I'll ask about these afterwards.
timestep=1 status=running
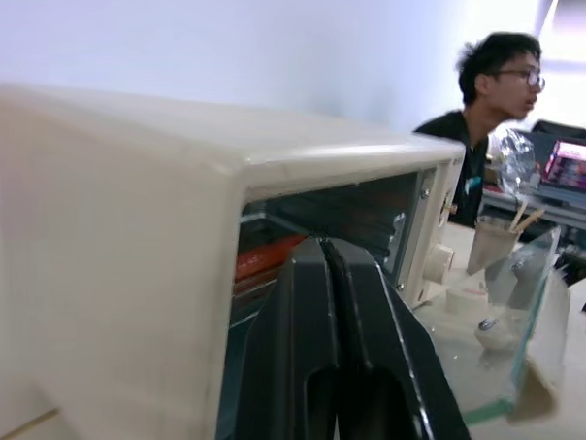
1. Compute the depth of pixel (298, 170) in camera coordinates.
132 millimeters
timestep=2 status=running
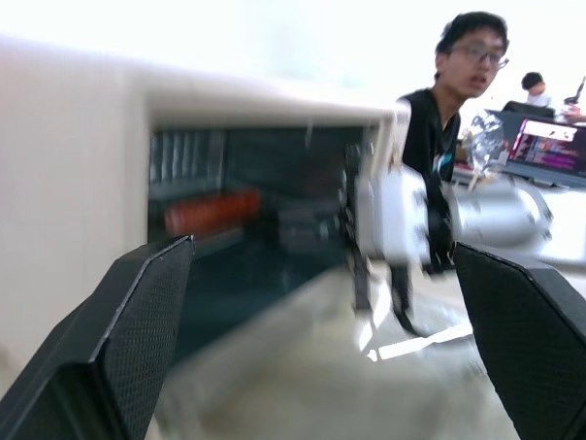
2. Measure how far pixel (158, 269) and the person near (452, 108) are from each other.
1084 millimeters
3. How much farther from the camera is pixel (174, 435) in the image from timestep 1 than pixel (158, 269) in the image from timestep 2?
59 millimeters
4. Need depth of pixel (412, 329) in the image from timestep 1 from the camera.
64 millimeters
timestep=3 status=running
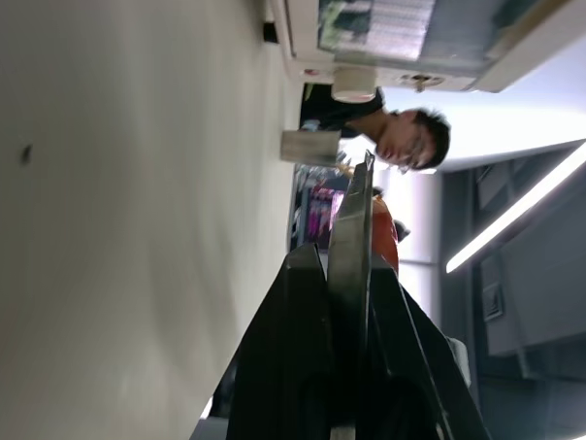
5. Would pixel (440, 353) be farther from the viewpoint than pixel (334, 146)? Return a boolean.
false
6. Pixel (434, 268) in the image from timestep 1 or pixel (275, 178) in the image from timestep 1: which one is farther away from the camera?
pixel (434, 268) in the image from timestep 1
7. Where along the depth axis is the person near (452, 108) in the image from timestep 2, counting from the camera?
1012 millimeters
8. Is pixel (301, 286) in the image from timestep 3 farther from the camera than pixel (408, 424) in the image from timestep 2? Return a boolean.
false
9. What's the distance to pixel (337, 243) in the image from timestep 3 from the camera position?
71 millimeters
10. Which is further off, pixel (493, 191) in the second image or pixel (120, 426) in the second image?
pixel (493, 191) in the second image
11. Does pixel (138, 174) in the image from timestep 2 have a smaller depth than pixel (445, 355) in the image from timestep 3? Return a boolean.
false
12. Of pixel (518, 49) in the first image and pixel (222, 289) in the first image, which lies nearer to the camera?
pixel (222, 289) in the first image
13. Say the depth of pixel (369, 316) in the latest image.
64 millimeters
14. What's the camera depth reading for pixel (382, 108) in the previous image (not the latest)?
307 millimeters
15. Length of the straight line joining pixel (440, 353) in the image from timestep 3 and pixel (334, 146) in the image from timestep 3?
388 millimeters
